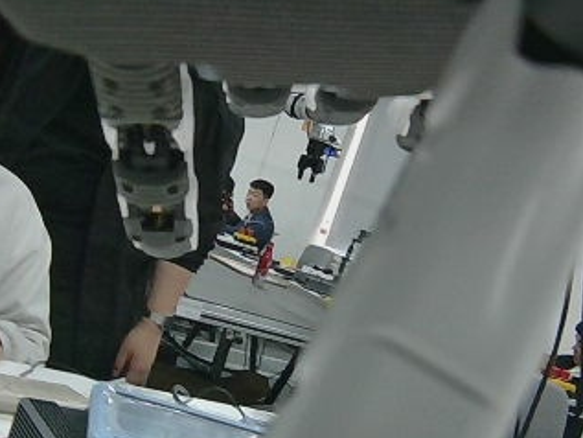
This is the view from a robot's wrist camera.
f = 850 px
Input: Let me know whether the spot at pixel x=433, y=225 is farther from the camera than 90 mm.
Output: no
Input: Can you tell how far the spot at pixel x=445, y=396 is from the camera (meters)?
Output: 0.064
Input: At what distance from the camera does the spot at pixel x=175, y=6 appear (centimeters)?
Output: 9.3
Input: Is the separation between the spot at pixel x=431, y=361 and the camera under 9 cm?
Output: yes
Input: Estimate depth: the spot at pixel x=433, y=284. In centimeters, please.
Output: 6.7
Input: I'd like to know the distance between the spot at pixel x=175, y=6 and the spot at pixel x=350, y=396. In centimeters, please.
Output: 4.9
